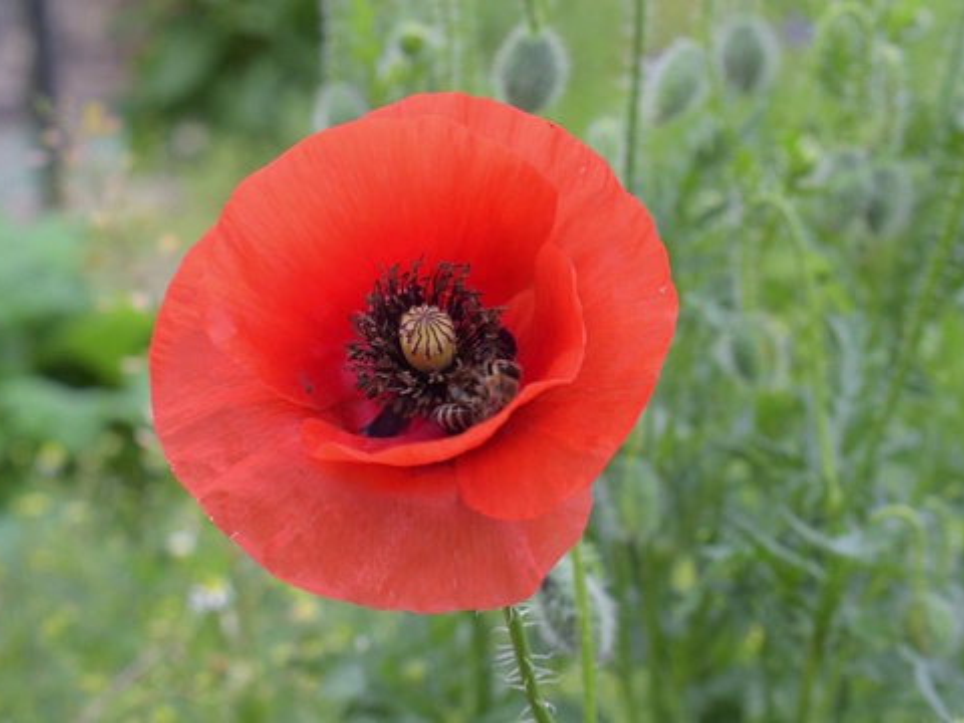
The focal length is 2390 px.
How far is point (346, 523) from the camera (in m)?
0.304
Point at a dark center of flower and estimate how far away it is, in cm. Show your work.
Location: (430, 352)
Opposite edges: (376, 282), (487, 418)
Size in pixels = sqrt((487 - 376)**2 + (418 - 282)**2) = 176 px
Actual size ~ 2.4 cm
Depth = focal length * actual size / size in pixels = 2390 * 2.4 / 176 = 32.6 cm
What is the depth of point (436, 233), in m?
0.322
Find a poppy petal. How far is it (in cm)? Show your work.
Location: (332, 499)
Opposite edges: (151, 382), (521, 599)
Size in pixels = sqrt((521 - 151)**2 + (599 - 382)**2) = 429 px
Actual size ~ 5.5 cm
Depth = focal length * actual size / size in pixels = 2390 * 5.5 / 429 = 30.6 cm
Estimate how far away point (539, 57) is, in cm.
41.8
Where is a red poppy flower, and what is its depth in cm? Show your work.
Location: (412, 352)
Opposite edges: (235, 541), (601, 159)
Size in pixels = sqrt((601 - 235)**2 + (541 - 159)**2) = 529 px
Actual size ~ 6.9 cm
Depth = focal length * actual size / size in pixels = 2390 * 6.9 / 529 = 31.2 cm
